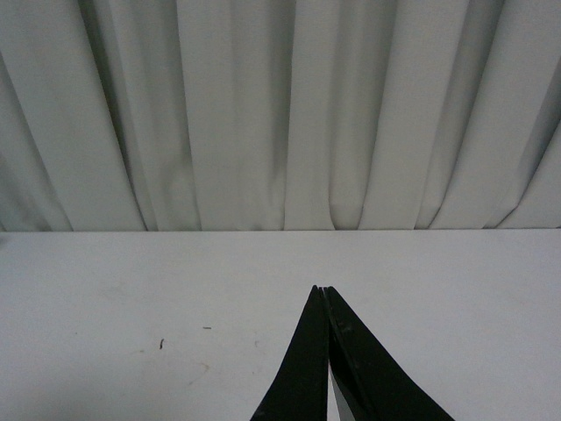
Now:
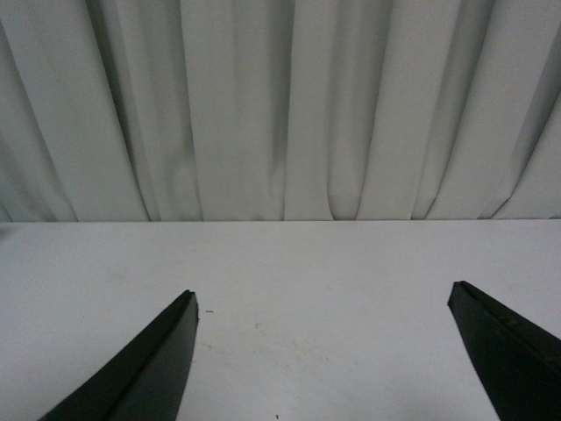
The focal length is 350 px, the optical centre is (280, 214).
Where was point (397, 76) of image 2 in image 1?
[401, 84]
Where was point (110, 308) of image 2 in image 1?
[103, 324]
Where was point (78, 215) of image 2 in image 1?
[73, 224]
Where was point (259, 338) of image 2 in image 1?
[259, 357]
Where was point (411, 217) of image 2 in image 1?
[415, 227]
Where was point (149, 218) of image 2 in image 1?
[146, 228]
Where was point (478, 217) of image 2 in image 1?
[483, 227]
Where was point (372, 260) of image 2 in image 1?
[375, 273]
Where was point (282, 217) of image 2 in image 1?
[282, 227]
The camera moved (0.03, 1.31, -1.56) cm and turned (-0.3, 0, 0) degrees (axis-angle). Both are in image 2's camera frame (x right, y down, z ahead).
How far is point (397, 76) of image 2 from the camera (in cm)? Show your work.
In image 1: (401, 84)
Lens distortion: small
With the camera's turn undone = (401, 84) rotated by (0.3, 0, 0) degrees = (401, 82)
Parallax in y = 82 - 76 = 6 px, too small to triangulate
Estimated depth ≈ 44.6 cm
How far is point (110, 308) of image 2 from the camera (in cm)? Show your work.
In image 1: (103, 324)
Lens distortion: small
With the camera's turn undone = (103, 324) rotated by (0.3, 0, 0) degrees = (103, 322)
Parallax in y = 322 - 308 = 14 px
Pixels from centre = 322 - 214 = 108 px
Depth = (focal length × move down - pixels from centre × move ahead) / parallax = (350 × 1.31 - 108 × (-1.56)) / 14 = (458.5 - (-168.48)) / 14 = 626.98 / 14 = 44.8 cm
